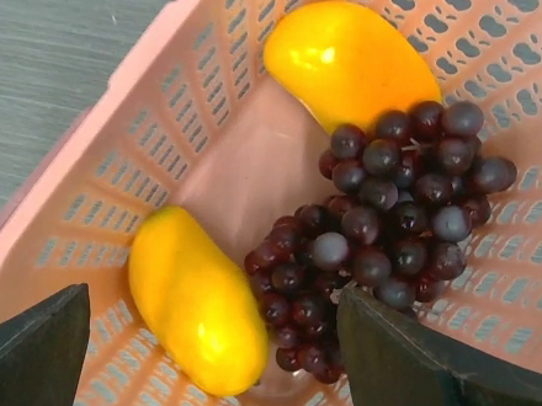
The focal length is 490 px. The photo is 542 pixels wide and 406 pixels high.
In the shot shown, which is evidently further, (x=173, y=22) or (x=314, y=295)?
(x=314, y=295)

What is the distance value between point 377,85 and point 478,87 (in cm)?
5.8

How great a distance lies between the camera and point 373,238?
26.1 cm

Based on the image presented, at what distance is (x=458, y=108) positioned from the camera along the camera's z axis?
275 mm

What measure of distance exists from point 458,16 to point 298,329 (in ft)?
0.604

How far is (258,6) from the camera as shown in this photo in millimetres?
231

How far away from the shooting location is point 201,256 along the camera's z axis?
0.288m

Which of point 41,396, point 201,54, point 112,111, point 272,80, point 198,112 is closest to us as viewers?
point 41,396

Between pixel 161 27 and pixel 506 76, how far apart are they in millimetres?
192

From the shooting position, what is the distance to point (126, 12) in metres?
0.345

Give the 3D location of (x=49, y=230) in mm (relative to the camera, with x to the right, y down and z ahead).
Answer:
(-87, 11, 182)

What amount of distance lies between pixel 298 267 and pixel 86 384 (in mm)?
128

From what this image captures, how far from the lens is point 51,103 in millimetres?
335

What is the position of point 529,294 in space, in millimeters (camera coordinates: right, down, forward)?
(116, 42, 229)

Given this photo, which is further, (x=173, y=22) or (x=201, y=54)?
(x=201, y=54)

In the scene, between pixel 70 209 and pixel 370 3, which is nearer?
pixel 70 209

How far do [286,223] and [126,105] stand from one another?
0.432ft

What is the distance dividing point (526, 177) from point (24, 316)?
266mm

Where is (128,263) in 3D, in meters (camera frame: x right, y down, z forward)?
(-0.090, 0.039, 0.298)

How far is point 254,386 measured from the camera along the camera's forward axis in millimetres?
322

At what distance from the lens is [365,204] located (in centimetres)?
27.1

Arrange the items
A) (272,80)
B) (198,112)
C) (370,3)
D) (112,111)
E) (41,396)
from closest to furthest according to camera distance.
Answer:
(41,396) → (112,111) → (198,112) → (370,3) → (272,80)

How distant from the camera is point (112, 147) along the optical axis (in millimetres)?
189
